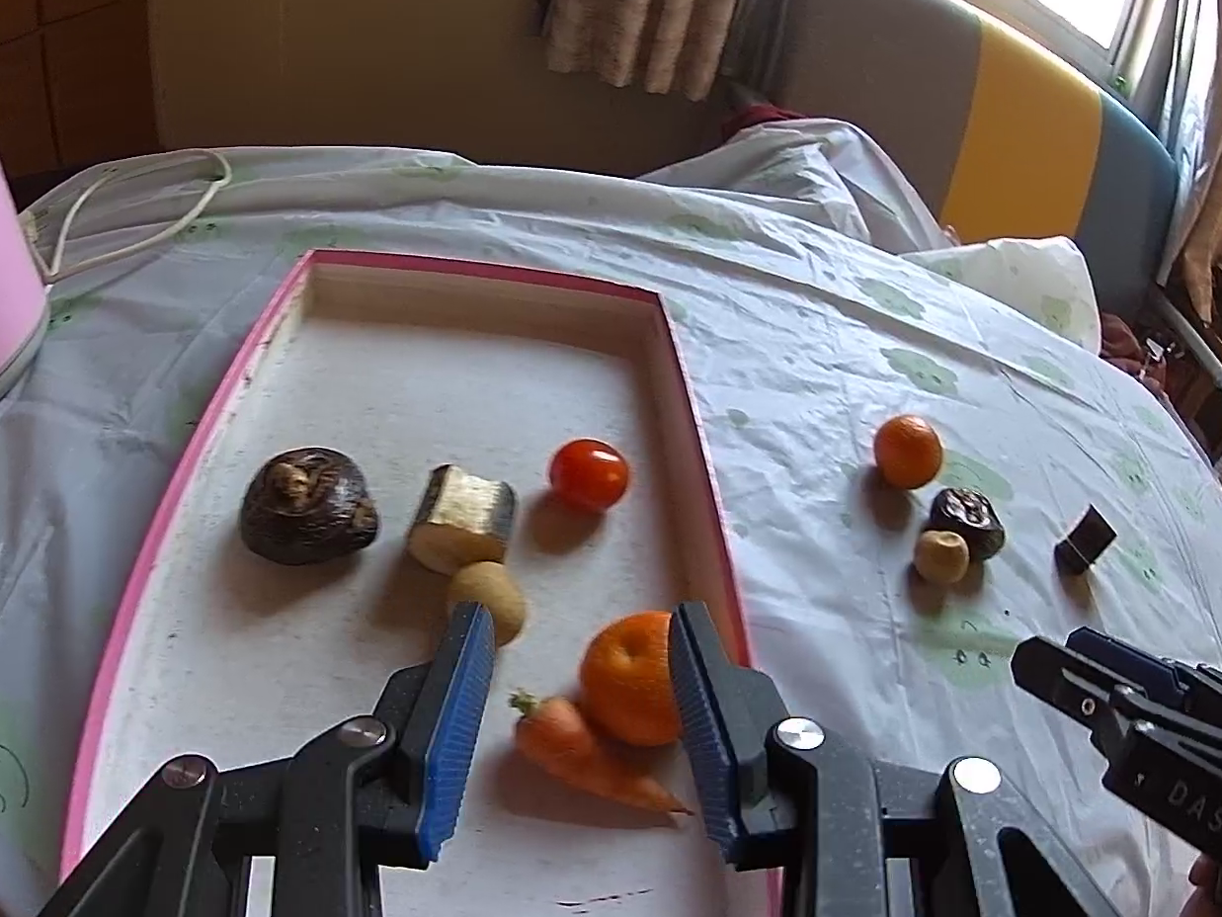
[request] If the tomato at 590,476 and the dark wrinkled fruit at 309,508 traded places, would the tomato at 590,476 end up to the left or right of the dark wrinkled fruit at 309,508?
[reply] Left
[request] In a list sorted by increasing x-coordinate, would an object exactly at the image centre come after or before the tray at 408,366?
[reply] After
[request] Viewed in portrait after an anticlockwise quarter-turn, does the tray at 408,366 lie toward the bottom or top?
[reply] Bottom
